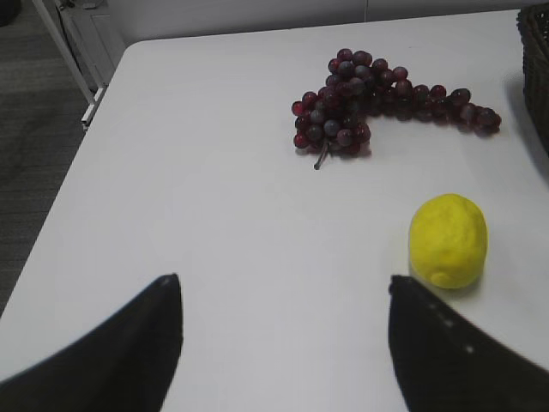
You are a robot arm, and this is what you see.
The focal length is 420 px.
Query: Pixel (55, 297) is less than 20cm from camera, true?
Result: no
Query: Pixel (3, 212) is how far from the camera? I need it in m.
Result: about 1.391m
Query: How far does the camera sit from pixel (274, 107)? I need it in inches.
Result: about 19.9in
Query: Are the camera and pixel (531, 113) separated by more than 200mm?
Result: yes
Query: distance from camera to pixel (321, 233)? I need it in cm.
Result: about 39.0cm
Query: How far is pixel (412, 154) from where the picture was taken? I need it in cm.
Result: about 44.6cm
